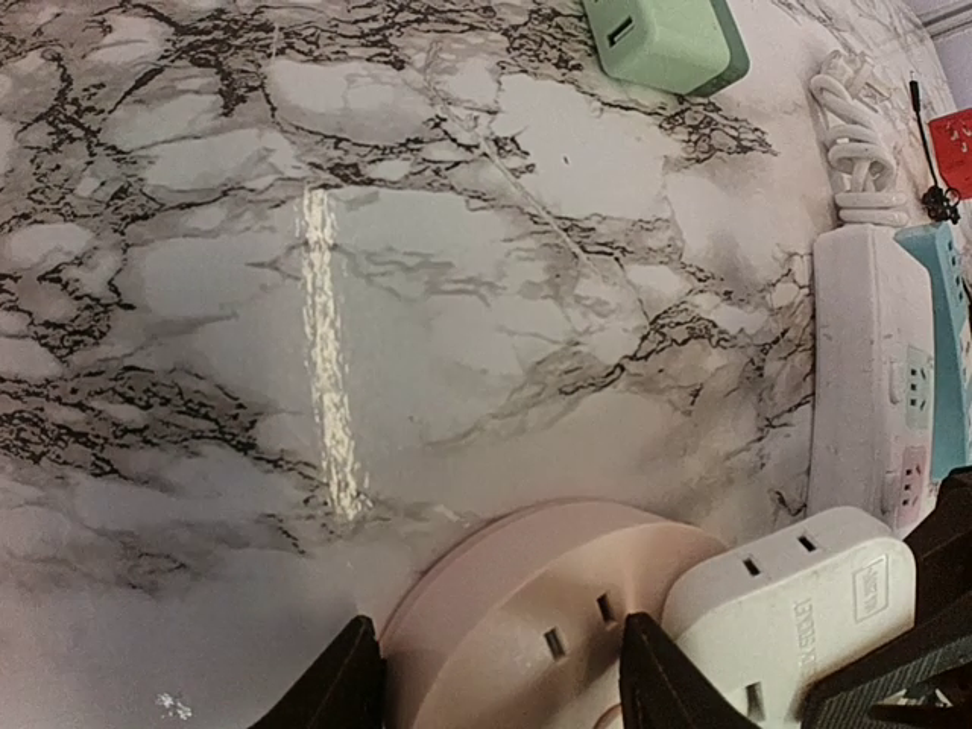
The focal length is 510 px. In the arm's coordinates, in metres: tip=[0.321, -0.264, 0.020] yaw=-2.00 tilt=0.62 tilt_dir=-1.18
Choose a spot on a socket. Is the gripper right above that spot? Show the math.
Socket: pixel (504, 638)
Going straight down, the gripper lands at: (500, 641)
Error right in the image ≈ -0.002 m
Error up in the image ≈ 0.005 m
Image right, in the arm's axes = (cos(yaw), sin(yaw)) = (cos(-2.00), sin(-2.00)) = (-0.416, -0.909)
Image up, in the arm's axes = (-sin(yaw), cos(yaw)) = (0.909, -0.416)
Move = error right × image right + error up × image up = -0.002 × (-0.416, -0.909) + 0.005 × (0.909, -0.416) = (0.005, 0.000) m
Target = tip + move = (0.321, -0.264) + (0.005, 0.000) = (0.326, -0.264) m
Length of the move = √(0.005² + 0.000²) = 0.005 m
Lined up (within 0.02 m)? 0.005 < 0.02, so yes
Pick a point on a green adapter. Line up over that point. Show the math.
Green adapter: pixel (679, 46)
Going straight down, the gripper lands at: (500, 641)
Error right in the image ≈ 0.059 m
Error up in the image ≈ 0.143 m
Image right, in the arm's axes = (cos(yaw), sin(yaw)) = (cos(-2.00), sin(-2.00)) = (-0.416, -0.909)
Image up, in the arm's axes = (-sin(yaw), cos(yaw)) = (0.909, -0.416)
Move = error right × image right + error up × image up = 0.059 × (-0.416, -0.909) + 0.143 × (0.909, -0.416) = (0.105, -0.113) m
Target = tip + move = (0.321, -0.264) + (0.105, -0.113) = (0.426, -0.377) m
Length of the move = √(0.105² + (-0.113)²) = 0.154 m
Lined up already (within 0.02 m)? 0.154 ≥ 0.02, so no
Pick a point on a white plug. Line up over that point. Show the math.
White plug: pixel (792, 606)
Going straight down, the gripper lands at: (500, 641)
Error right in the image ≈ 0.044 m
Error up in the image ≈ 0.007 m
Image right, in the arm's axes = (cos(yaw), sin(yaw)) = (cos(-2.00), sin(-2.00)) = (-0.416, -0.909)
Image up, in the arm's axes = (-sin(yaw), cos(yaw)) = (0.909, -0.416)
Move = error right × image right + error up × image up = 0.044 × (-0.416, -0.909) + 0.007 × (0.909, -0.416) = (-0.012, -0.043) m
Target = tip + move = (0.321, -0.264) + (-0.012, -0.043) = (0.309, -0.307) m
Length of the move = √((-0.012)² + (-0.043)²) = 0.045 m
Lined up already (within 0.02 m)? 0.045 ≥ 0.02, so no
